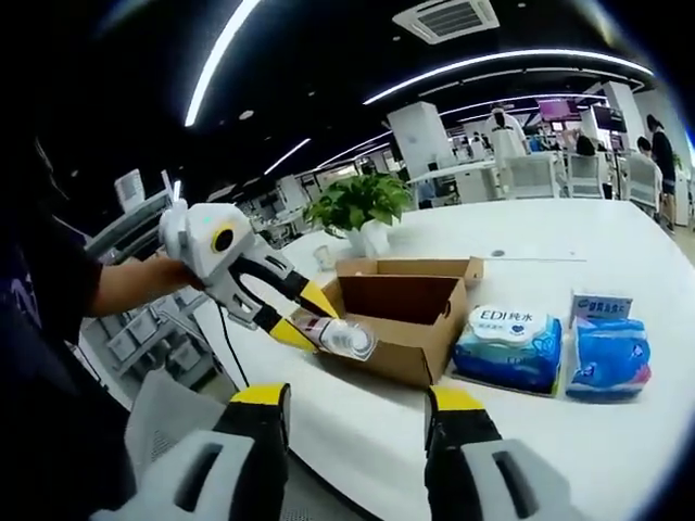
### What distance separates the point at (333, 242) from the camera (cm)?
126.2 cm.

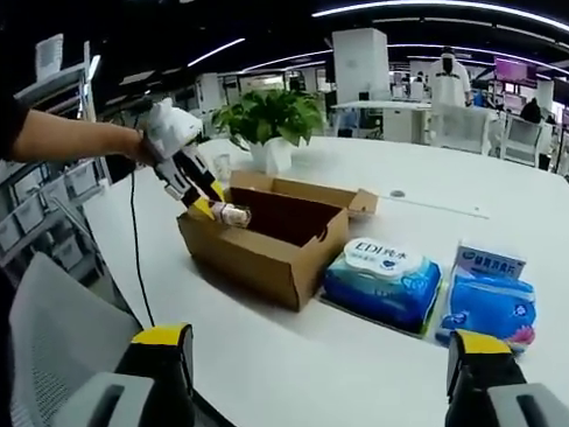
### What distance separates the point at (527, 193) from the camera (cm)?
47.2 cm.

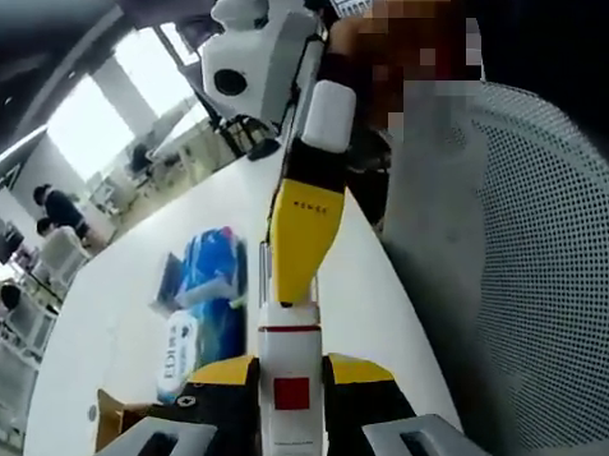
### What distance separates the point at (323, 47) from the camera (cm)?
12.9 cm.

